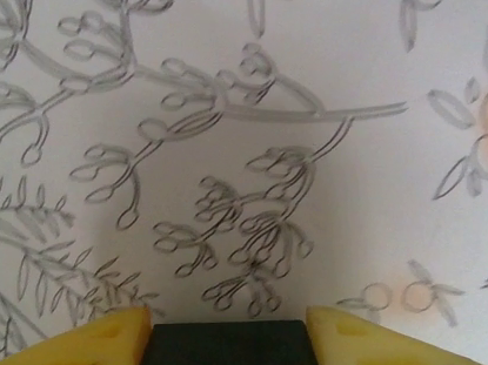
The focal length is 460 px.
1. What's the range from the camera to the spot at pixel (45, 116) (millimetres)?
Approximately 92mm
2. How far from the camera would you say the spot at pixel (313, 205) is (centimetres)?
Approximately 9.7cm
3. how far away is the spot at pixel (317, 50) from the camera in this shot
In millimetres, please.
Approximately 92mm
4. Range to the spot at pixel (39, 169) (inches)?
Approximately 3.7in
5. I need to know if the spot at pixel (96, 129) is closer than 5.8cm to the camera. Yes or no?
No
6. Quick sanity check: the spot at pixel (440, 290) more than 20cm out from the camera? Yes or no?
No
